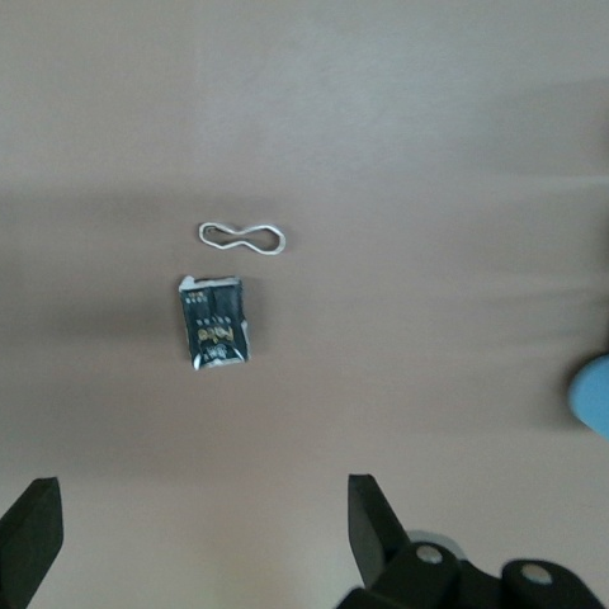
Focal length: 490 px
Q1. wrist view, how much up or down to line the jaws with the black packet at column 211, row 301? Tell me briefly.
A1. Target offset 3.5 cm up.

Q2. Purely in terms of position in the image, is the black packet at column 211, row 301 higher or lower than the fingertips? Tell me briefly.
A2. In the image, the black packet at column 211, row 301 appears higher than the fingertips.

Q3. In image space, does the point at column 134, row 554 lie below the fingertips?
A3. Yes.

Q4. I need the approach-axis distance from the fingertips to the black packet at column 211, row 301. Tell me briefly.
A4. 25.5 cm along the approach axis.

